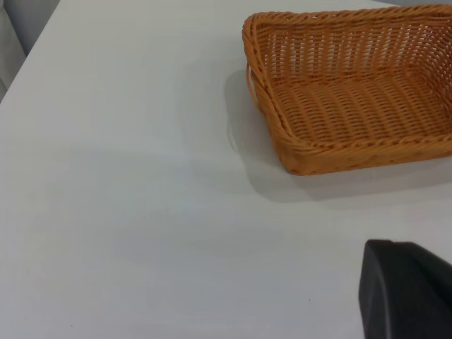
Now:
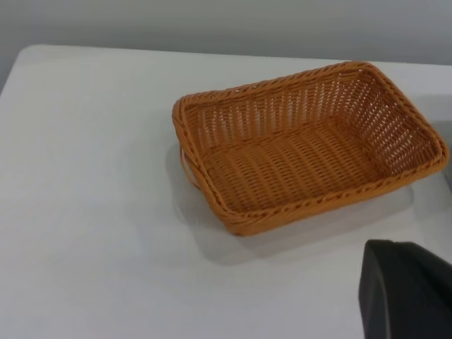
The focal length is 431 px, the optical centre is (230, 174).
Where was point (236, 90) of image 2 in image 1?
[314, 16]
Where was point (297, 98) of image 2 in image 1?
[379, 37]
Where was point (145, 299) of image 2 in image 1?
[188, 220]
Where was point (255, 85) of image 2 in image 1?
[335, 14]
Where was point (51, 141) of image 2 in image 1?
[109, 50]
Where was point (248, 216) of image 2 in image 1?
[314, 145]
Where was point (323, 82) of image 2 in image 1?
[410, 23]
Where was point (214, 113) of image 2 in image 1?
[285, 39]
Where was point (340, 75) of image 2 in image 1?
[430, 17]
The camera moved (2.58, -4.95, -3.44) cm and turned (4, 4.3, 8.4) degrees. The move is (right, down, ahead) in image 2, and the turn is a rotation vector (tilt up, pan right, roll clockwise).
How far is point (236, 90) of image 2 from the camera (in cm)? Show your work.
Same point in image 1: (314, 16)
Lens distortion: small
Without the rotation = (314, 16) rotated by (-4, -4.3, -8.4) degrees = (258, 43)
Shift in y = 43 - 90 = -47 px
Pixels from centre = 43 - 174 = -131 px
Depth = (focal length * move down - pixels from centre * move ahead) / shift = (431 * (-4.95) - (-131) * (-3.44)) / (-47) = (-2133.45 - 450.64) / (-47) = -2584.09 / (-47) = 55.0 cm
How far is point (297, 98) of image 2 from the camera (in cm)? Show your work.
Same point in image 1: (379, 37)
Lens distortion: small
Without the rotation = (379, 37) rotated by (-4, -4.3, -8.4) degrees = (323, 55)
Shift in y = 55 - 98 = -43 px
Pixels from centre = 55 - 174 = -119 px
Depth = (focal length * move down - pixels from centre * move ahead) / shift = (431 * (-4.95) - (-119) * (-3.44)) / (-43) = (-2133.45 - 409.36) / (-43) = -2542.81 / (-43) = 59.1 cm
